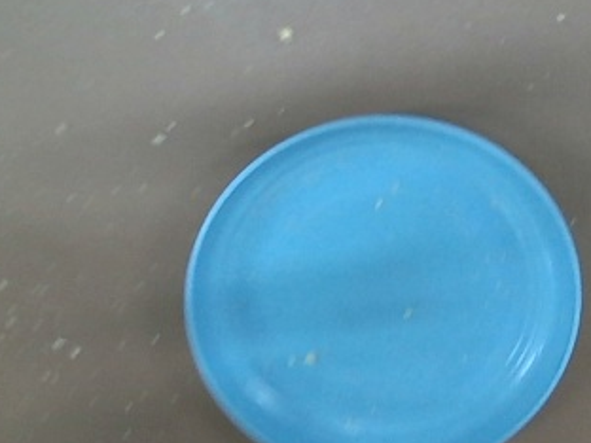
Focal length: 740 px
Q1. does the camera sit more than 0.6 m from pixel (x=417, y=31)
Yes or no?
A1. No

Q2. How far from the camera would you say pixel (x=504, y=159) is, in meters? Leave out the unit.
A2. 0.343

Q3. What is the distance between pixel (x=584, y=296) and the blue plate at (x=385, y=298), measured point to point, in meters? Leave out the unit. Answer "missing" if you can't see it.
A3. 0.108

